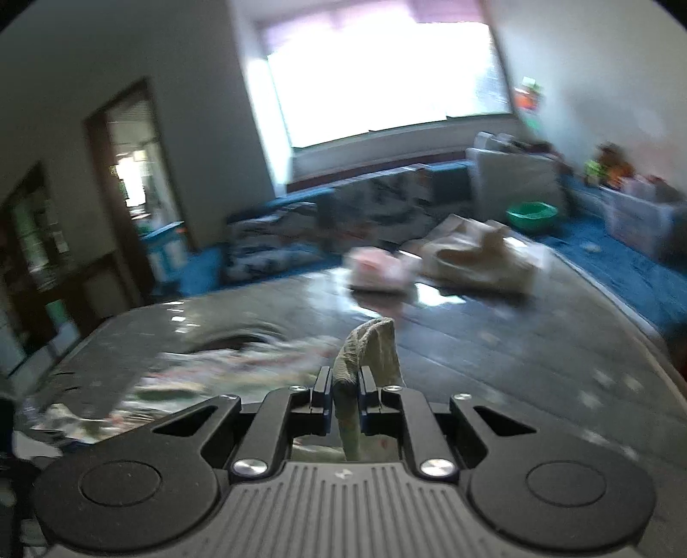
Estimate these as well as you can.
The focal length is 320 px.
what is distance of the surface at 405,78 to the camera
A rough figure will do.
227cm

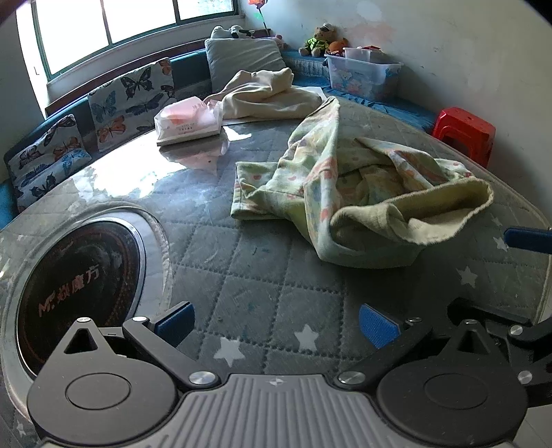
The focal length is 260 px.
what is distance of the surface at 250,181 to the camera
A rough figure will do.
28cm

